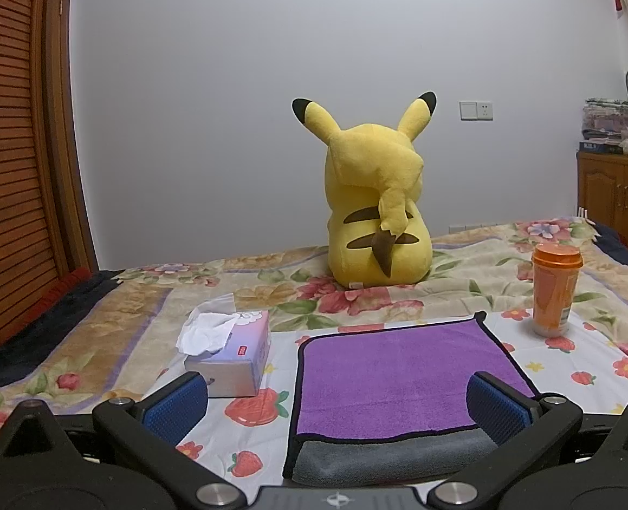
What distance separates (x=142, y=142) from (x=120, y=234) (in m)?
0.476

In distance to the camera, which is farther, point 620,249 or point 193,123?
point 193,123

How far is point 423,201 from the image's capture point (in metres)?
1.855

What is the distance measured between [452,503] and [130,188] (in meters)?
2.034

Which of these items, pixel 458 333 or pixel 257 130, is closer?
pixel 458 333

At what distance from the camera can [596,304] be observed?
0.632 metres

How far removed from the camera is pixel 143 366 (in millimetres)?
601

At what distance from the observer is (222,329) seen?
21.07 inches

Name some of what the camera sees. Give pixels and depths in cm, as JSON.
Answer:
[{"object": "tissue box", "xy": [233, 352], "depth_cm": 48.8}, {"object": "floral bedspread", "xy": [92, 341], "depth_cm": 65.6}, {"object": "yellow plush toy", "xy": [374, 200], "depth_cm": 83.5}, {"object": "purple towel", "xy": [390, 379], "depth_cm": 48.6}, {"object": "orange lidded cup", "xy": [556, 289], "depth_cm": 50.9}]

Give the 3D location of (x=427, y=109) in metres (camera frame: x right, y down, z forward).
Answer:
(0.273, -0.363, 0.922)

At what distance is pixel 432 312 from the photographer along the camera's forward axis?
712 millimetres

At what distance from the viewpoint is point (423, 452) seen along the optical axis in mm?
329

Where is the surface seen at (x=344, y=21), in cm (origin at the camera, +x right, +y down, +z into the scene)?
(12.4, -107.5, 162.3)

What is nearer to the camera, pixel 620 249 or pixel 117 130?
pixel 620 249

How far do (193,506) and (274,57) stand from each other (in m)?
1.874

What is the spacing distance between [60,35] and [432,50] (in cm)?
182.6

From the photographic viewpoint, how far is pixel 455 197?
6.053ft

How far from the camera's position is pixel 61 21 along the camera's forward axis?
1482mm
